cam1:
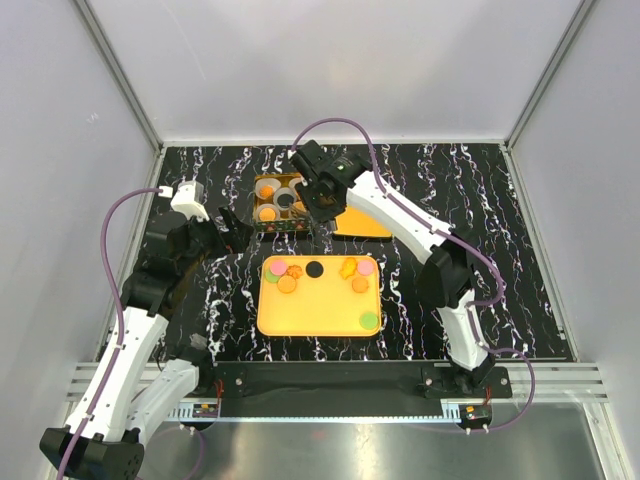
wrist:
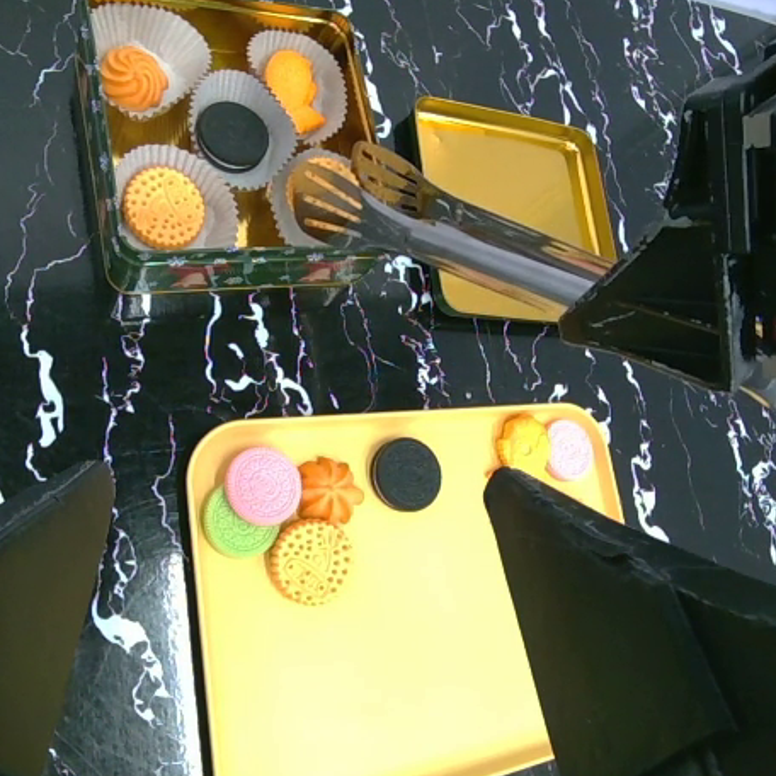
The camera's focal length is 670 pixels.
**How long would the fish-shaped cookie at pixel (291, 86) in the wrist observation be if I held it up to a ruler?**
Approx. 5.5cm.

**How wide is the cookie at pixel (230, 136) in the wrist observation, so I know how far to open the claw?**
Approx. 4.7cm.

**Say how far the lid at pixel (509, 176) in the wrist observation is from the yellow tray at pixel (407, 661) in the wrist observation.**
Approx. 37.4cm.

